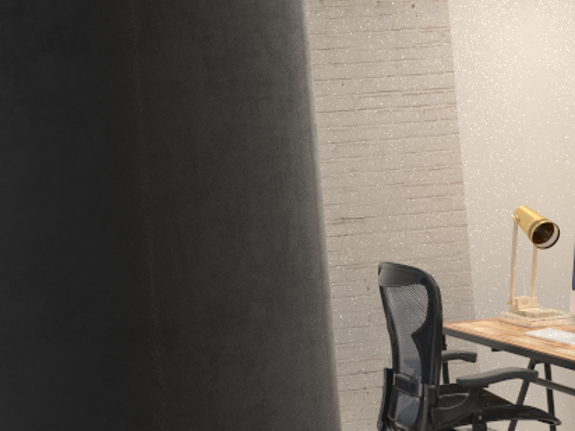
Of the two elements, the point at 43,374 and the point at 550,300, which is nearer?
the point at 43,374

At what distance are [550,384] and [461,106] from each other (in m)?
1.63

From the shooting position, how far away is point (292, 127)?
1.45 metres

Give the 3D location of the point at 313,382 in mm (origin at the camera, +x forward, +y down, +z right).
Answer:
(1461, 193, 28)

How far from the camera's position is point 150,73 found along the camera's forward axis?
132 cm

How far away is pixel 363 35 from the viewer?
614 centimetres

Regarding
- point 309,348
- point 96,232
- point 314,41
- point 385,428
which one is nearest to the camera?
point 96,232

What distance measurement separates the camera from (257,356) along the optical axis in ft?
4.55

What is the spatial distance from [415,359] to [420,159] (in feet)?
5.63

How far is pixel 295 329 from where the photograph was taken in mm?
1434

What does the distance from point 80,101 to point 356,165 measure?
15.9ft

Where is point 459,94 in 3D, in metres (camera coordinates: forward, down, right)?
(6.28, -0.61, 0.86)

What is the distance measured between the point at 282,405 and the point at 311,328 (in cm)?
10

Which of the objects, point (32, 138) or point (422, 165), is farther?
point (422, 165)

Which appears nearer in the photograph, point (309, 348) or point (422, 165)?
point (309, 348)

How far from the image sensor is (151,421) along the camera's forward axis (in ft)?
4.36

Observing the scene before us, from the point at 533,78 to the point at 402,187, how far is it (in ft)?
2.93

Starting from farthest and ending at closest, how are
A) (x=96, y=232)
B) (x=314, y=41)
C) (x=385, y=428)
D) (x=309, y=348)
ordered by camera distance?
(x=314, y=41), (x=385, y=428), (x=309, y=348), (x=96, y=232)

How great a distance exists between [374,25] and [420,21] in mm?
243

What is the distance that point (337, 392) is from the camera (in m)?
1.55

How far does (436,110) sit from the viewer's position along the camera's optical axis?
6244 mm

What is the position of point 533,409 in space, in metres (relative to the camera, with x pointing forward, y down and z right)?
(4.64, 0.69, 0.88)

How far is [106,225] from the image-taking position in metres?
1.32
